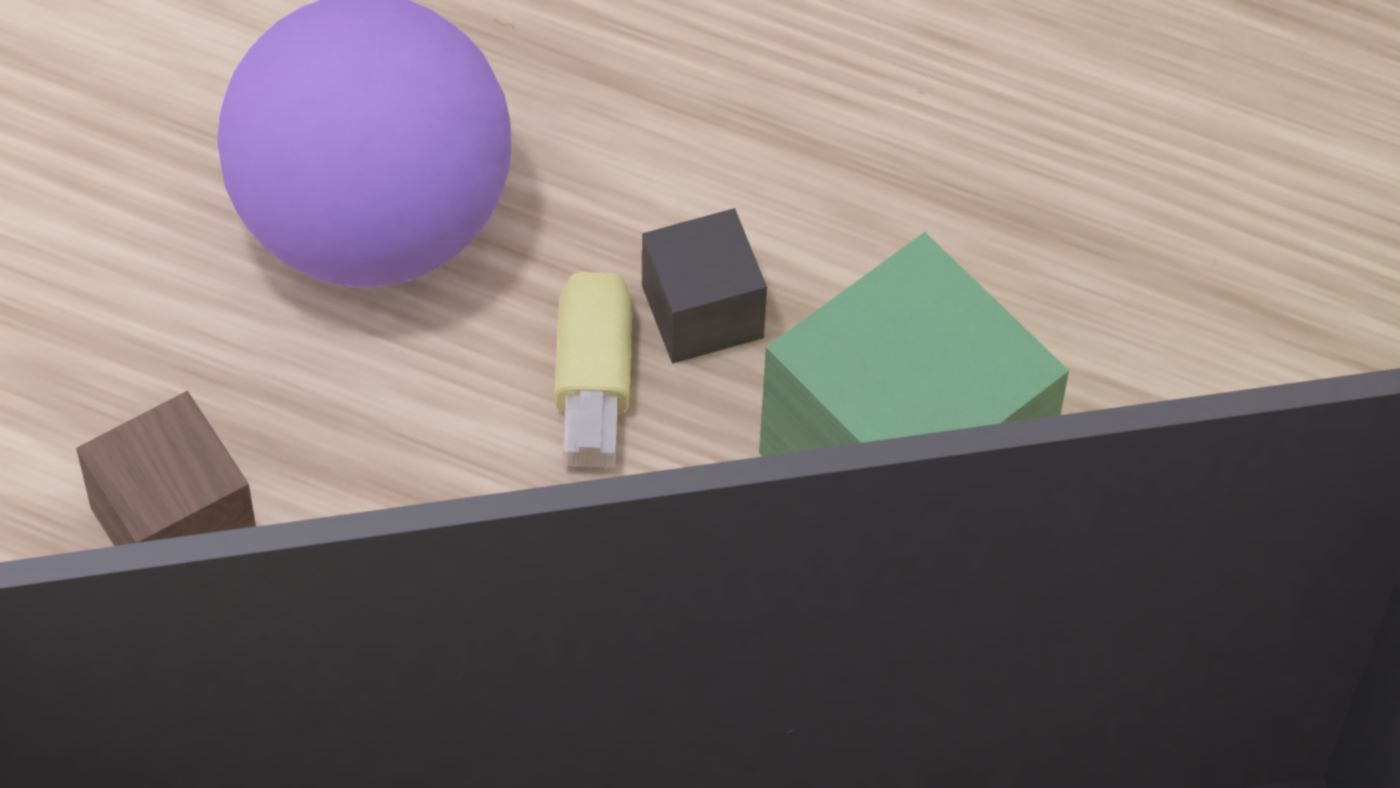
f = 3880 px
### does the spot at pixel (1252, 421) exceed 0.32 m in distance from the camera
Yes

### depth of the plug at (593, 365)
Tell me briefly.
I'd estimate 0.877 m.

### For this image, determine the depth of the ball at (364, 141). Tell me briefly.
Close to 0.849 m.

### Could you estimate how far the spot at pixel (1383, 384) is from the camera? Tell me briefly.
Roughly 0.695 m from the viewpoint.

### Which object, the spot at pixel (703, 606) or the block at (703, 285), has more distance to the camera? Tell me briefly.
The block at (703, 285) is the farther one.

### what depth is the spot at pixel (413, 743) at
Tell me briefly.
It's roughly 0.750 m from the lens.

